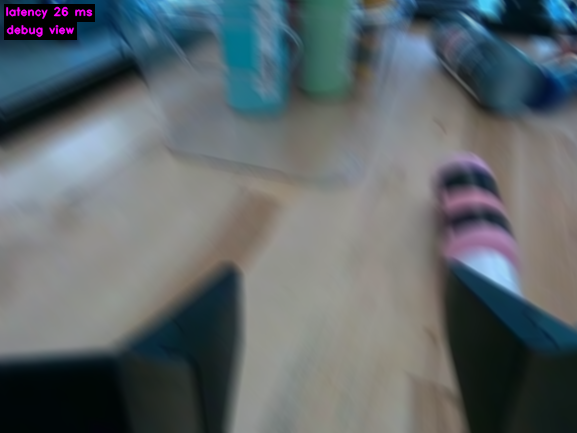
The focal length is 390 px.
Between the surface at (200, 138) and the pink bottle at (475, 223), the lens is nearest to the pink bottle at (475, 223).
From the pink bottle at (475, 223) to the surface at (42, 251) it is 228 mm.
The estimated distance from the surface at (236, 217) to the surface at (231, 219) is 4 mm.
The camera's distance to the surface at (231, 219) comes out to 234 mm.
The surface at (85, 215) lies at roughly 238 mm from the camera.
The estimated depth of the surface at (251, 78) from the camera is 222 mm.
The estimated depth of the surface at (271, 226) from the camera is 229 mm.
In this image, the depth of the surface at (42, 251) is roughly 214 mm.
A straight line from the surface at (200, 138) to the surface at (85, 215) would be 89 mm long.
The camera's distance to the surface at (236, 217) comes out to 236 mm.
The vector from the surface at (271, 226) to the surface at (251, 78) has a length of 85 mm.
